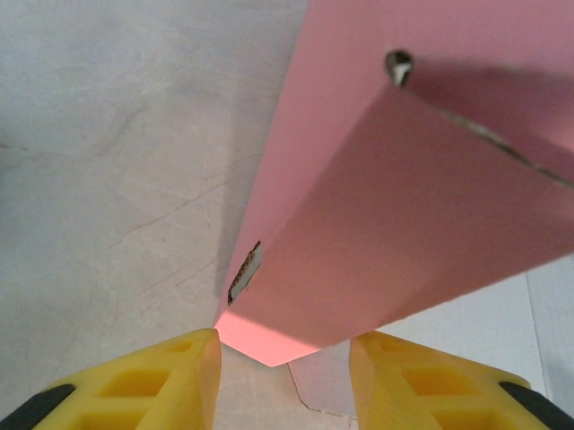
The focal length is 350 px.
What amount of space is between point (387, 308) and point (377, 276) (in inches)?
0.47

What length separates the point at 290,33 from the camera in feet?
0.822

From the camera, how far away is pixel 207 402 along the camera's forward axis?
80 millimetres

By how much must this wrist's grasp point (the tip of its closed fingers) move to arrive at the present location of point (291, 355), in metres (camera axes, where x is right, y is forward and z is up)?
(0.003, 0.024, -0.011)

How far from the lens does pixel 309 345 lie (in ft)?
0.339

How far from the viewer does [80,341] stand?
0.428ft

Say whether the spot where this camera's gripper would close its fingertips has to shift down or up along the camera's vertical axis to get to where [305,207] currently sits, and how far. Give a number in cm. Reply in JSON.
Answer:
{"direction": "up", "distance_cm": 3.7}

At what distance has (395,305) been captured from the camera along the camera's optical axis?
69 millimetres

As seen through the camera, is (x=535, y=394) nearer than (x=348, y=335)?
Yes

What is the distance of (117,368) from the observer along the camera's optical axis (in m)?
0.070

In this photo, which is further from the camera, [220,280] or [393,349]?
[220,280]

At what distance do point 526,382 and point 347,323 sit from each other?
35mm

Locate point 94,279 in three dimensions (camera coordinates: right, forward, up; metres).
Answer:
(-0.076, 0.142, -0.026)

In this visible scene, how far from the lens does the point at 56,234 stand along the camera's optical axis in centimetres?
14.7

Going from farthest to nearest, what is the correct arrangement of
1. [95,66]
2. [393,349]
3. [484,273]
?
[95,66], [393,349], [484,273]

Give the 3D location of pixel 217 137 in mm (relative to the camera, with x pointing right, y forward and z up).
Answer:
(-35, 191, 43)

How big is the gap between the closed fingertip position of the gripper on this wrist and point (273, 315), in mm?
9

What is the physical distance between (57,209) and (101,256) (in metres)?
0.030

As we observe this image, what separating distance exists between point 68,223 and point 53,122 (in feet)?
0.191

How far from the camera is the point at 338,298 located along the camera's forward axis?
75 millimetres

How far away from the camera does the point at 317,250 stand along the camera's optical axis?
6.4 cm

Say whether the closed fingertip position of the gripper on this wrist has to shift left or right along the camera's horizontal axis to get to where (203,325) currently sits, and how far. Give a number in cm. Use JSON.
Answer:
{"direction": "left", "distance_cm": 3.3}

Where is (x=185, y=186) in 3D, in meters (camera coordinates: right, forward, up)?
(-0.047, 0.172, 0.014)

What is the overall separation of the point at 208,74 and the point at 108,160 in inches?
3.26

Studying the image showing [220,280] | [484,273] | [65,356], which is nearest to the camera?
[484,273]

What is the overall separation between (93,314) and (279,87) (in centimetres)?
16.4

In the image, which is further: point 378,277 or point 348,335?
point 348,335
